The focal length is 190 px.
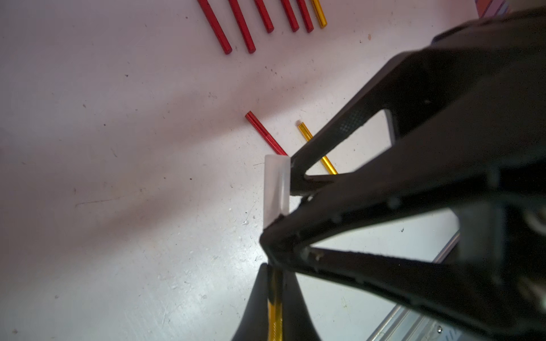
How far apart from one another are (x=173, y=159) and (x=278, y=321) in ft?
0.45

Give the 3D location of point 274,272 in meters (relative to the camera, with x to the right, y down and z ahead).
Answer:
(0.000, 0.044, 0.085)

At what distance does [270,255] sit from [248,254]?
0.366 feet

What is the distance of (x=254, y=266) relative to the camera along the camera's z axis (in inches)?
7.20

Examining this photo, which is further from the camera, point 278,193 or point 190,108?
point 190,108

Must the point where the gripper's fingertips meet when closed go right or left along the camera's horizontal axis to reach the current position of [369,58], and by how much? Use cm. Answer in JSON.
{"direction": "right", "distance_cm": 12.6}

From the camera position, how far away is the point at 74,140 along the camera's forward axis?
0.450 feet

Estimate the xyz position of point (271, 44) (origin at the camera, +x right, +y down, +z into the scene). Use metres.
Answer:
(-0.003, -0.120, 0.199)

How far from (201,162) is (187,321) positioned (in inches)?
4.97

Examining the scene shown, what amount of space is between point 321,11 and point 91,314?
0.33m

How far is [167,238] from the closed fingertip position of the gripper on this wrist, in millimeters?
107

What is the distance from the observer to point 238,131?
7.17 inches

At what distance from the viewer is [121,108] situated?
0.15 m

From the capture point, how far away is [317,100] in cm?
21.8

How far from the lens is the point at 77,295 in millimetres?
135

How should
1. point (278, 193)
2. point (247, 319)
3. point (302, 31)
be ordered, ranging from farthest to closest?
point (302, 31)
point (278, 193)
point (247, 319)

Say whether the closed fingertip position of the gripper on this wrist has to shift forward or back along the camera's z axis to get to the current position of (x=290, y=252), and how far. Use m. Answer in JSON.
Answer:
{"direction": "back", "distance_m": 0.019}

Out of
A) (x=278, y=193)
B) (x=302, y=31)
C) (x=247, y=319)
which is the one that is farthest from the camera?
(x=302, y=31)

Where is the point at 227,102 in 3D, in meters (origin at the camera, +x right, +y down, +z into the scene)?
(-0.044, -0.058, 0.179)

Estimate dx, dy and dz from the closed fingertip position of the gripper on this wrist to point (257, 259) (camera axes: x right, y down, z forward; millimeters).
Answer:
(-16, 33, 89)

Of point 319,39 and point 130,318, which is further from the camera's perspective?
point 319,39

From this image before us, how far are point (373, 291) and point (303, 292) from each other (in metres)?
0.15

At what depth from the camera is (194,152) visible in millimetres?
167

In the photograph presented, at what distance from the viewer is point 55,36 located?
5.33 inches

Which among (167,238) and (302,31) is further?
(302,31)

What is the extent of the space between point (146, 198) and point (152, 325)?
0.09m

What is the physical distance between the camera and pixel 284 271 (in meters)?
0.08
